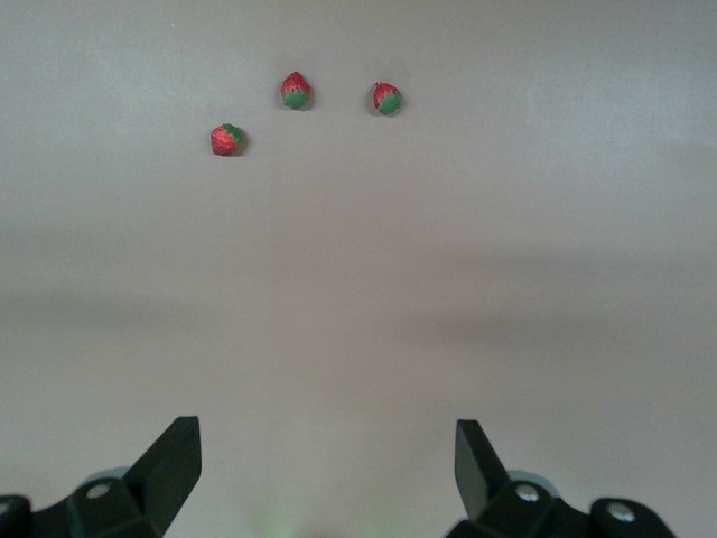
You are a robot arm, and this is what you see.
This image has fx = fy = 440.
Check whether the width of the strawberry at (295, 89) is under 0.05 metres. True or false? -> true
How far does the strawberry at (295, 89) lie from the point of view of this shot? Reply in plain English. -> From where the picture was taken, the strawberry at (295, 89) is about 0.469 metres away.
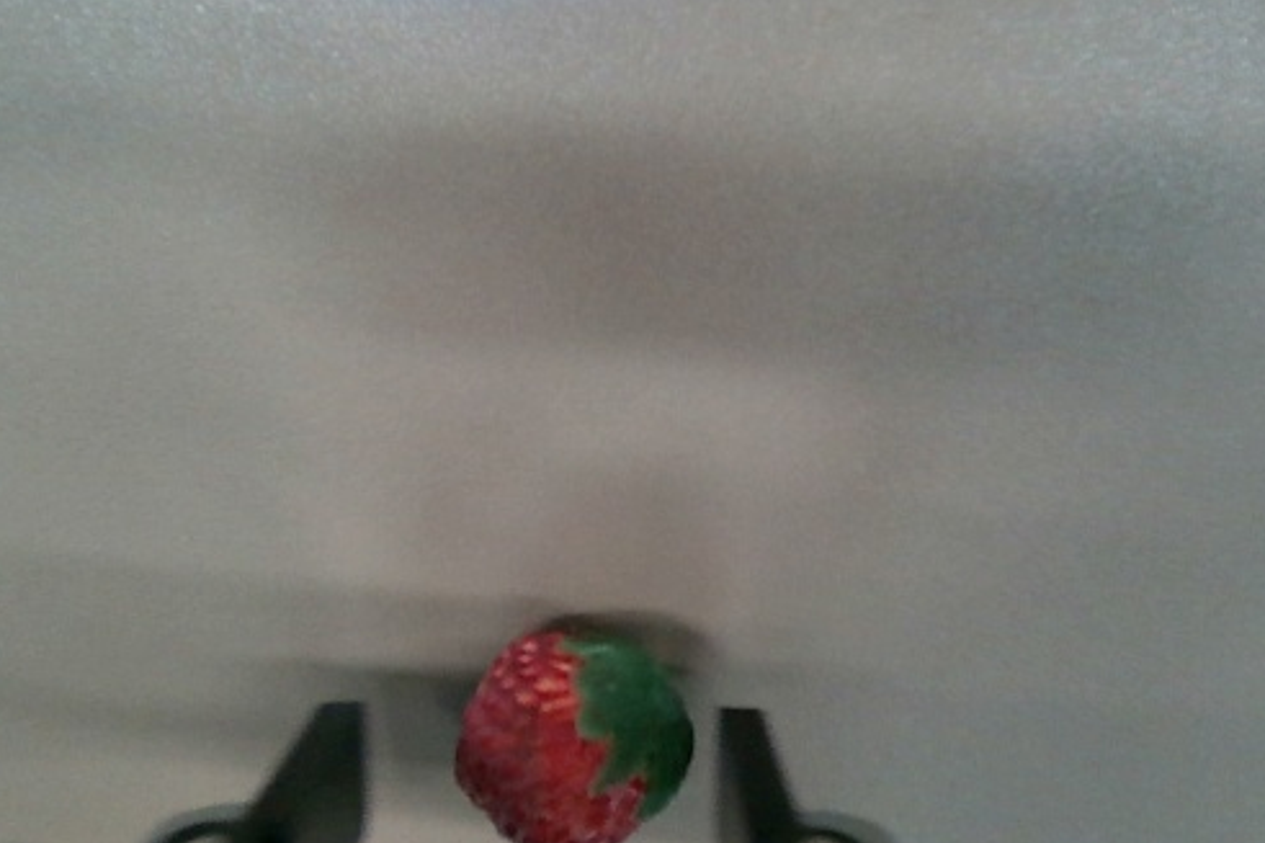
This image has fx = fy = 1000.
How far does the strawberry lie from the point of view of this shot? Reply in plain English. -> From where the picture was taken, the strawberry is about 0.139 metres away.
